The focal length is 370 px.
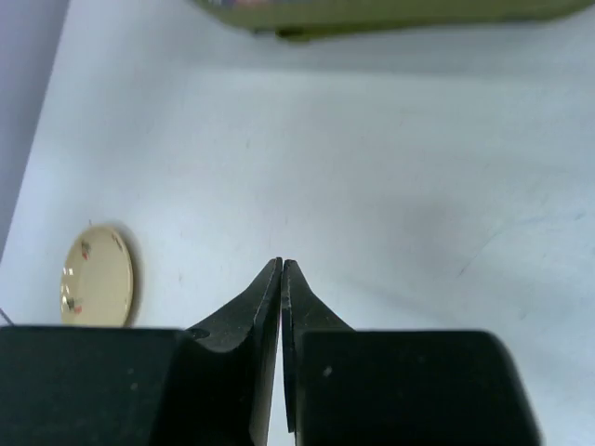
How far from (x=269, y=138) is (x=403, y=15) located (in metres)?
0.143

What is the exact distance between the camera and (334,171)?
287mm

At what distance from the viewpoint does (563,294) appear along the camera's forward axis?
0.646ft

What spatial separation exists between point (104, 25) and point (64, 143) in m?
0.186

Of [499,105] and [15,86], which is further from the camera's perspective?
[15,86]

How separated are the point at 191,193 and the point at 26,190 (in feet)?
1.398

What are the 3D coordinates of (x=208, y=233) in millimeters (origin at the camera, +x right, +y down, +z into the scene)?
(-87, 5, 355)

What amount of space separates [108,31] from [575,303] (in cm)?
63.0

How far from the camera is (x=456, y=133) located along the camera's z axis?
0.239 meters

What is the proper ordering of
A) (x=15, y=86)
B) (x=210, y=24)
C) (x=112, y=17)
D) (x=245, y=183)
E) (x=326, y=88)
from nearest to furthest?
(x=326, y=88), (x=245, y=183), (x=210, y=24), (x=112, y=17), (x=15, y=86)

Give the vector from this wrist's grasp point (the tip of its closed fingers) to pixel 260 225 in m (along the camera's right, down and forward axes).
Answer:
(-0.026, -0.019, 0.170)

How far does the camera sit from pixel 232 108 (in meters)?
0.359

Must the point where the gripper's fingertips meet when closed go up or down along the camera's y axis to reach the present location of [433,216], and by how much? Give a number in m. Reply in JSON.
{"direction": "up", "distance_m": 0.024}

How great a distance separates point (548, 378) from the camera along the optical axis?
0.643 ft

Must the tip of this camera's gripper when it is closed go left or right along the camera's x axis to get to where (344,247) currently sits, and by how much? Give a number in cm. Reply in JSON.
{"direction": "right", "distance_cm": 4.1}

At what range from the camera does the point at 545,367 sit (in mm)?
197

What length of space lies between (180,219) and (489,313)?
11.61 inches

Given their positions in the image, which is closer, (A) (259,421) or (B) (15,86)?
(A) (259,421)

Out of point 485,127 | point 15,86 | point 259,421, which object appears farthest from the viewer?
point 15,86

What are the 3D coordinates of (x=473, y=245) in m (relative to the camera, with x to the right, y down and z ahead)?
(0.109, 0.011, 0.225)

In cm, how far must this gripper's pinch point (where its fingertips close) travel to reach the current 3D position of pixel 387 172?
14.5

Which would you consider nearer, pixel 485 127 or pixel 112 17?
pixel 485 127

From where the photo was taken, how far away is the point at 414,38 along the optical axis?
263 millimetres

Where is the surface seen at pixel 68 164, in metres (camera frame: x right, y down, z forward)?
(-0.344, -0.096, 0.540)

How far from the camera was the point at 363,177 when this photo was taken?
0.272m

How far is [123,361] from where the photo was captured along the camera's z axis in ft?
0.105

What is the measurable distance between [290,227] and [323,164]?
57 millimetres
